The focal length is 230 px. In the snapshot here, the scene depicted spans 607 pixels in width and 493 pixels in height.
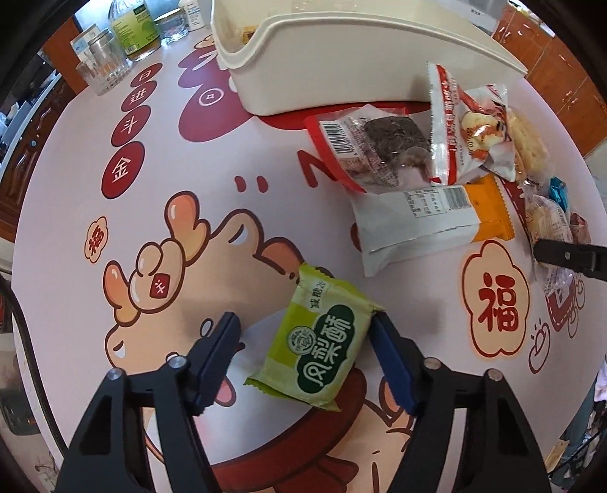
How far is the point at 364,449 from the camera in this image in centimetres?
10.1

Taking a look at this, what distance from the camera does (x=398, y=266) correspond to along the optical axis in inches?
5.07

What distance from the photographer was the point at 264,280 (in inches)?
5.03

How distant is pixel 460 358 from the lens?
11.3 centimetres

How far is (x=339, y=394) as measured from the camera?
111 mm

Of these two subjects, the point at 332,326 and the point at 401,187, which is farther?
the point at 401,187

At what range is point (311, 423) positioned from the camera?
107mm

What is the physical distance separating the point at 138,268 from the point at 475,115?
24.8 cm

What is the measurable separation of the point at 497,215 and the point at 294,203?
0.14 meters

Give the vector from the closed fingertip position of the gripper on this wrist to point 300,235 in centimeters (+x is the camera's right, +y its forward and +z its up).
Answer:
(-0.1, 0.3, 4.7)

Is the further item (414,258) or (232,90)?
(232,90)

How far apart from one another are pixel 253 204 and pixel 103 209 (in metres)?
0.14

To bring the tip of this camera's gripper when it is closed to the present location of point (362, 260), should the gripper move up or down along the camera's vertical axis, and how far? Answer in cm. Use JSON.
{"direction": "up", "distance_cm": 3.3}

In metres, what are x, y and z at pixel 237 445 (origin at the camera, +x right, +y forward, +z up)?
(-0.039, 0.103, -0.114)

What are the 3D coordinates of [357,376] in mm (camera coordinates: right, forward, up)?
(31, 114, -66)

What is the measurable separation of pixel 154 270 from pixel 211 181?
0.233 feet

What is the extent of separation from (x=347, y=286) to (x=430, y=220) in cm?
6.0

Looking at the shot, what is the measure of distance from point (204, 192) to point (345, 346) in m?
0.13

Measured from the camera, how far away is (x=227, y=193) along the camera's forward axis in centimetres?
14.2

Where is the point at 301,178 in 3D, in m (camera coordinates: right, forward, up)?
(-0.001, 0.143, 0.050)

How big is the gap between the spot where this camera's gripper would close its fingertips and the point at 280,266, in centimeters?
3.2

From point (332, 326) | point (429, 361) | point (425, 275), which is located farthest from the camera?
point (425, 275)

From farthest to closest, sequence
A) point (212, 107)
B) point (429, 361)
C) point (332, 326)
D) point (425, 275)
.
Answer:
point (212, 107) → point (425, 275) → point (332, 326) → point (429, 361)

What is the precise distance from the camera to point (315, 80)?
128mm

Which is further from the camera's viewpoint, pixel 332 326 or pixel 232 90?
pixel 232 90

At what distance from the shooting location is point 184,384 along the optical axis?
0.209ft

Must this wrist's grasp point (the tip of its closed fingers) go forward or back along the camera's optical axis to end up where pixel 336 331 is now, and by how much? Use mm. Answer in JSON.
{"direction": "back", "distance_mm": 27}
